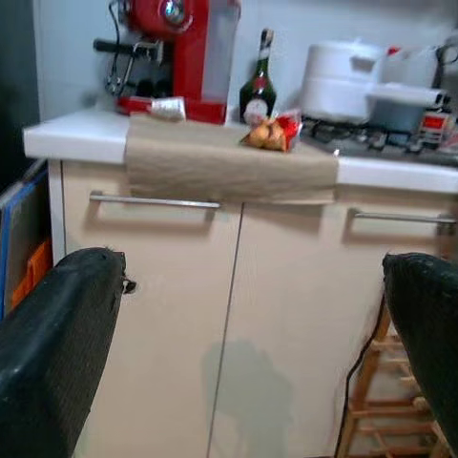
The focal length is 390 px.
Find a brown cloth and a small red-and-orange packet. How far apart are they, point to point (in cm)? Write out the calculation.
Brown cloth: pixel (227, 162), depth ≈ 58.3 cm
Small red-and-orange packet: pixel (269, 133), depth ≈ 60.1 cm
Difference across the image ≈ 8.2 cm
Depth difference = 60.1 - 58.3 = 1.8 cm
Straight-line distance = √(difference across the image² + depth difference²) = √(8.2² + 1.8²) = 8.4 cm
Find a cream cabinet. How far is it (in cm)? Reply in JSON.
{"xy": [208, 315], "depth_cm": 70.1}
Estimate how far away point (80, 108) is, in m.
1.034
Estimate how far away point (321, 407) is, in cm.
83.7
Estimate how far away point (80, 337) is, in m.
0.072
